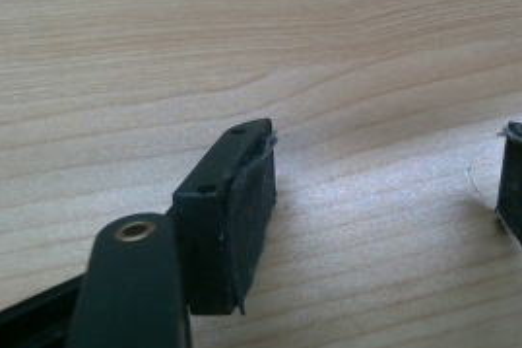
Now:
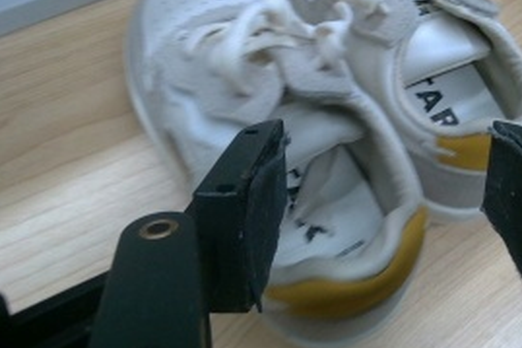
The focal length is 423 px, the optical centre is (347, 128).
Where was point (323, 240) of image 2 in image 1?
out of view
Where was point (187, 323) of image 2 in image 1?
on the gripper
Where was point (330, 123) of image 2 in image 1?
out of view
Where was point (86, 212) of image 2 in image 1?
out of view
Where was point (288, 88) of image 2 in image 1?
out of view
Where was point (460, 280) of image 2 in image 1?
out of view
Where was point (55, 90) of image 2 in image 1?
out of view
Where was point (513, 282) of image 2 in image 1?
out of view
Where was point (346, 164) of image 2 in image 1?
out of view
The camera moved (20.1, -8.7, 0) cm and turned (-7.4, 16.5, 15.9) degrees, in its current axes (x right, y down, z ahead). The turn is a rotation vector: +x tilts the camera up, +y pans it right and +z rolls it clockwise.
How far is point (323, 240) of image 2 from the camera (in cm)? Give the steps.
Same point in image 1: out of view, so can't triangulate
Depth by eye ≈ 14.5 cm
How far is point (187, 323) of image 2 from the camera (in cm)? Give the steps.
Same point in image 1: it moves with the camera, so can't triangulate
Depth by eye ≈ 5.0 cm
